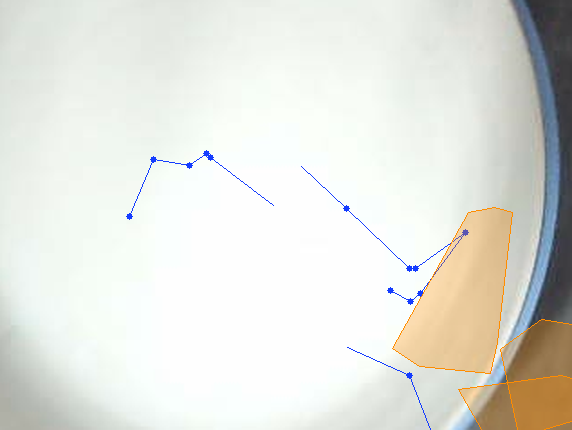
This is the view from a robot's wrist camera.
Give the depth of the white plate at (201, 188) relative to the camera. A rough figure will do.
25 cm.
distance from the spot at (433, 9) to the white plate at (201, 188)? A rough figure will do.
9 cm.
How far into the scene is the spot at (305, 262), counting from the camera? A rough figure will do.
24 cm.
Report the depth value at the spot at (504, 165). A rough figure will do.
22 cm.
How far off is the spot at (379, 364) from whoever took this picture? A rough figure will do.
23 cm.
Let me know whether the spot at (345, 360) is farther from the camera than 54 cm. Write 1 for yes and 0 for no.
0
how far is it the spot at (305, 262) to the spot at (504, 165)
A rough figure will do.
6 cm.
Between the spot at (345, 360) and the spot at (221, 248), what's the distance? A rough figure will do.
5 cm.
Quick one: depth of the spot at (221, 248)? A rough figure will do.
25 cm.
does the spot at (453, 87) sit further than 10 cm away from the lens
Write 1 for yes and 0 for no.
1
